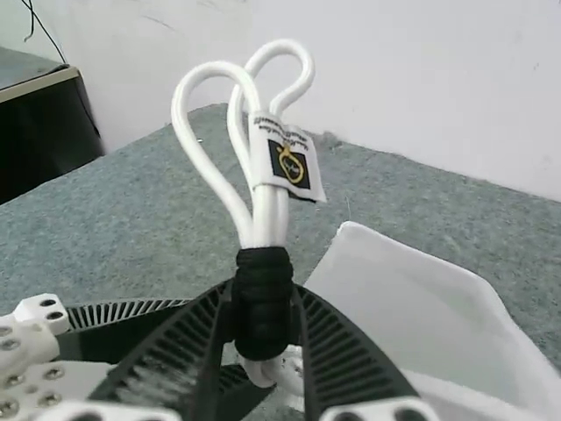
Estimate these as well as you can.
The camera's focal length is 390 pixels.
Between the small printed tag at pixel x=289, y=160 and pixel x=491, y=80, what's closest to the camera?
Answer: the small printed tag at pixel x=289, y=160
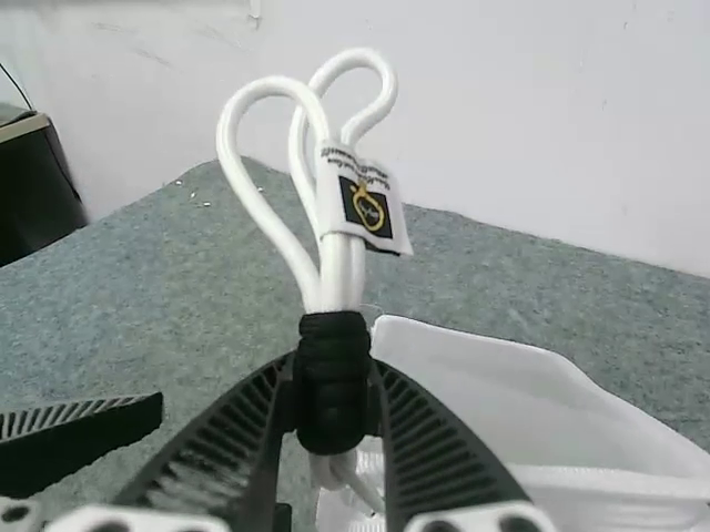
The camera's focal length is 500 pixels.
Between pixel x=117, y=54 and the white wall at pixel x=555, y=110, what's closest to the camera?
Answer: the white wall at pixel x=555, y=110
